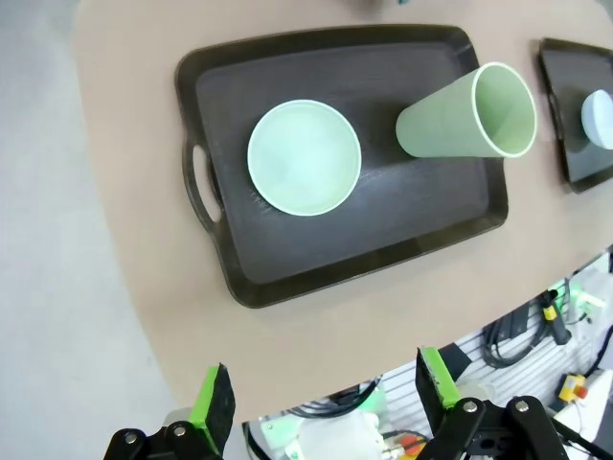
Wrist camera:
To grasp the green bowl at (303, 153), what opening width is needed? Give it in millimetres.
I'd estimate 118 mm.
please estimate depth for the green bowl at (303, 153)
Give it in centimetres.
Roughly 37.0 cm.
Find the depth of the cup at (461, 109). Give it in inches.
Somewhere near 10.5 in.
